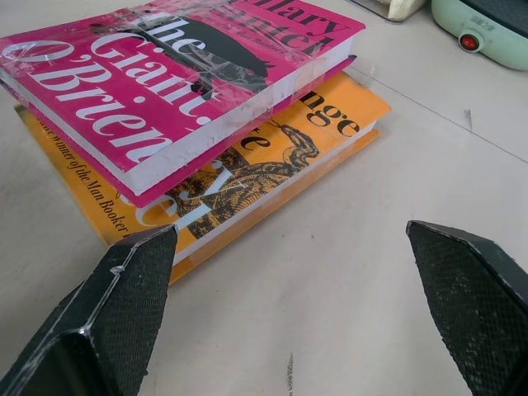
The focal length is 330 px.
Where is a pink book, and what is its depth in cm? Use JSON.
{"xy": [166, 74], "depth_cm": 20.8}
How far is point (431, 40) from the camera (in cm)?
40.2
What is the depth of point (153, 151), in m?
0.17
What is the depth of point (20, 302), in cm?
18.2
